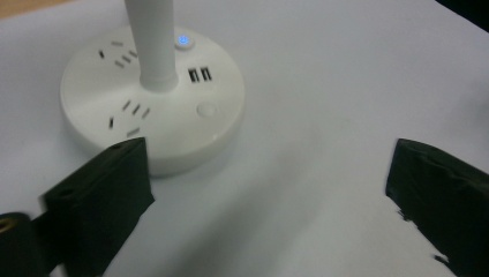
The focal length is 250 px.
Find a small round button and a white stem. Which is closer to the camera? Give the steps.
Small round button: at (205, 107), depth ≈ 16.1 cm
White stem: at (150, 13), depth ≈ 11.5 cm
Compare the depths: 11.5 < 16.1
Answer: white stem
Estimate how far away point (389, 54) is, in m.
0.28
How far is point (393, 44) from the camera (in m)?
0.30
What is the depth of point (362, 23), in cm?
30.8
